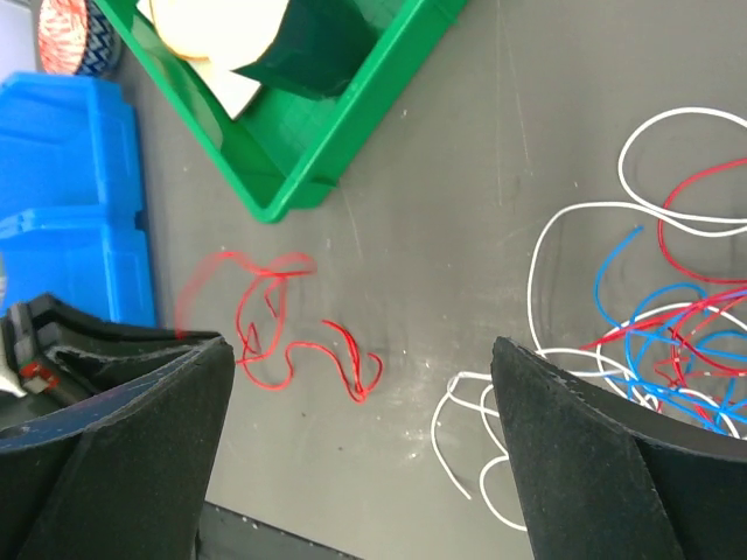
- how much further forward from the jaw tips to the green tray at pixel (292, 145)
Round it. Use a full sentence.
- Only counting the approach direction, the green tray is forward of the fingertip plane by 28 centimeters.
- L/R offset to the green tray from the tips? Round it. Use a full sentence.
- Centering the tool tip on the green tray calls for a sideways translation of 7 centimeters left.
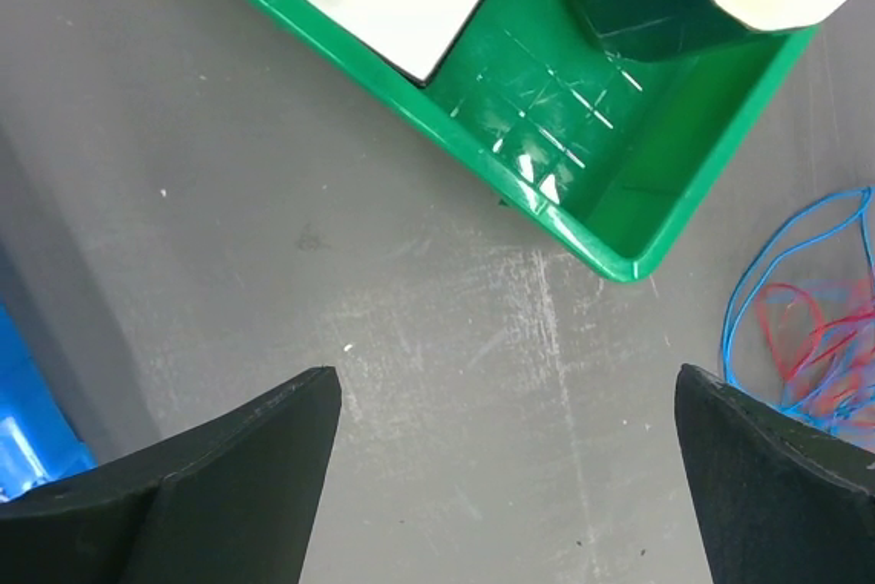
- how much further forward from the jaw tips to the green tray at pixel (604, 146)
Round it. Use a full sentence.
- Only counting the approach direction, the green tray is forward of the fingertip plane by 19 centimeters.
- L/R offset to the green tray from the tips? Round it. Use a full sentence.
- Centering the tool tip on the green tray calls for a sideways translation of 5 centimeters right.
